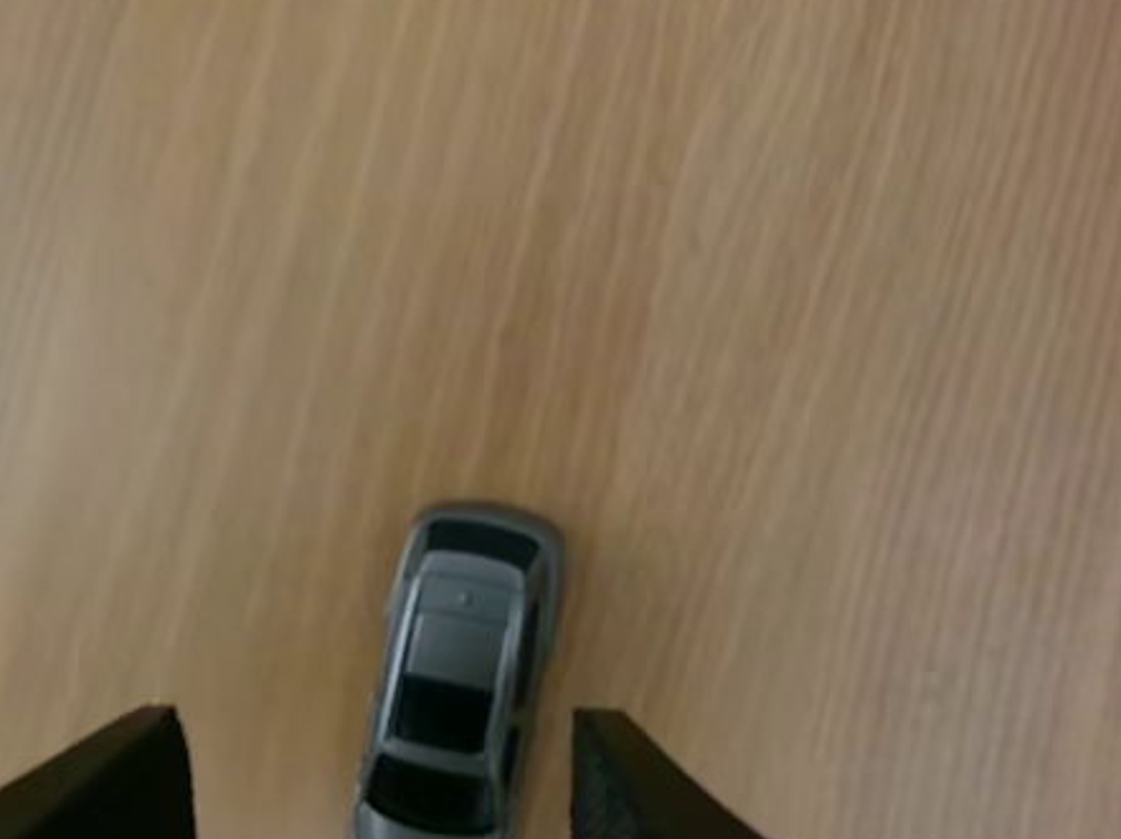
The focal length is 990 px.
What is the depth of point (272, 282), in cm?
17.4
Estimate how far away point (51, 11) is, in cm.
17.9
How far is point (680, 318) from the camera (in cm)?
16.9
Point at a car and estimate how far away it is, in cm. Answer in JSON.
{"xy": [475, 596], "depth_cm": 15.1}
